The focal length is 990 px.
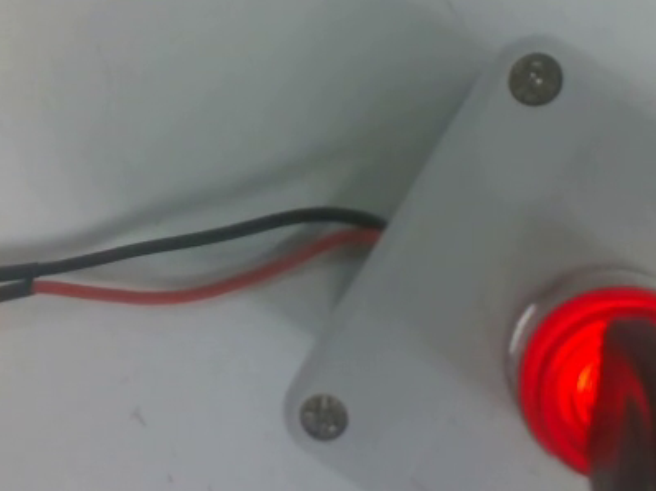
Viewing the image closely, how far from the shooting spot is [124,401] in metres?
0.23

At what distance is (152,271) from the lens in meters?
0.23

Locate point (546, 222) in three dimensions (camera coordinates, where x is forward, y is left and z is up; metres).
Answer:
(0.146, -0.032, 0.003)

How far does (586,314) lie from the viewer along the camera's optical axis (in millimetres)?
130

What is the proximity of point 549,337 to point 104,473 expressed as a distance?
0.14 metres

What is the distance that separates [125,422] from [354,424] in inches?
3.61

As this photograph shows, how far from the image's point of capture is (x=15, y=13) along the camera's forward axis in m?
0.22

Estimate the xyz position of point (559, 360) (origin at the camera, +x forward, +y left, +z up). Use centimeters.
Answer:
(13.1, -3.0, -1.5)

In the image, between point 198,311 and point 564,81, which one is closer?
point 564,81

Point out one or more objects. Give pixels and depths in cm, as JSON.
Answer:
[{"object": "button switch", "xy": [561, 365], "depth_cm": 13.1}]

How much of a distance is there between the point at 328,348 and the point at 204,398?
0.08m

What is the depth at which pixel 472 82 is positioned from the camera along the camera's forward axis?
212mm

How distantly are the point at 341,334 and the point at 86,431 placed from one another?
0.10m

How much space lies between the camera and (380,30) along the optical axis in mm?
214

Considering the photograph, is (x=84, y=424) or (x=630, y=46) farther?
(x=84, y=424)

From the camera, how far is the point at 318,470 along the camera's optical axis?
225mm

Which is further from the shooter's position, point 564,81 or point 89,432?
point 89,432

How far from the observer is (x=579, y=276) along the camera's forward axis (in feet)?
0.47
